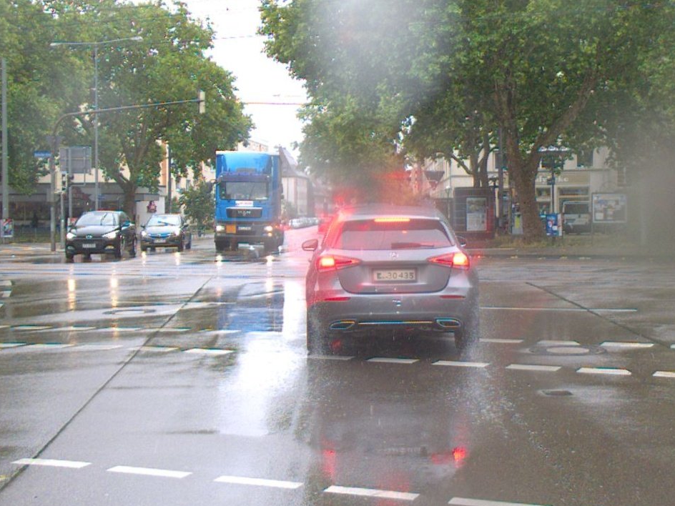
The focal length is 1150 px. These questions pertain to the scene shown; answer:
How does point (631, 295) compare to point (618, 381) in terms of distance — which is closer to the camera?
point (618, 381)

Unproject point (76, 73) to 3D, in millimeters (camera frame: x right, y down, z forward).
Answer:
(-15342, -10061, 68161)

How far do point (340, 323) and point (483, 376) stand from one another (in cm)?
144

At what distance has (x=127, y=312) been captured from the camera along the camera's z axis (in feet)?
56.2

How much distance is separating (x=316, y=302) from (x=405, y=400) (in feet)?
7.16

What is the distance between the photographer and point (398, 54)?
138 feet

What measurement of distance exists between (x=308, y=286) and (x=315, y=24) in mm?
34651

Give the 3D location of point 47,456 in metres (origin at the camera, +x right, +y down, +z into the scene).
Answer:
(-1.77, 1.19, 7.15)

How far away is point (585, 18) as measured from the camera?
4136cm

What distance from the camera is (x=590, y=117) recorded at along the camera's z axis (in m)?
59.3

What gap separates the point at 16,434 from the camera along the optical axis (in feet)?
26.0

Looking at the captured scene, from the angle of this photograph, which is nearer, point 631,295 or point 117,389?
point 117,389

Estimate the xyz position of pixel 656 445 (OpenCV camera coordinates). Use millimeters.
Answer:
(1997, 1153, 7237)

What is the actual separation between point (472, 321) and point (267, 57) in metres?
37.2

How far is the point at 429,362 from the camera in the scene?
434 inches

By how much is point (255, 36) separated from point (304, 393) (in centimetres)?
3786

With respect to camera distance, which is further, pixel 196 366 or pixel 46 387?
pixel 196 366

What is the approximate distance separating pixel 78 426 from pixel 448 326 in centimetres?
413

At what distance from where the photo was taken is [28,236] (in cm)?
7820

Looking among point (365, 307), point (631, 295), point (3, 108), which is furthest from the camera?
point (3, 108)

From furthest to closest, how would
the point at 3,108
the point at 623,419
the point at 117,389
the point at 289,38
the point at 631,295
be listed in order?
1. the point at 3,108
2. the point at 289,38
3. the point at 631,295
4. the point at 117,389
5. the point at 623,419

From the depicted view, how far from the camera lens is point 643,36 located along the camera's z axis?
4167 centimetres

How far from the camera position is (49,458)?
708 cm
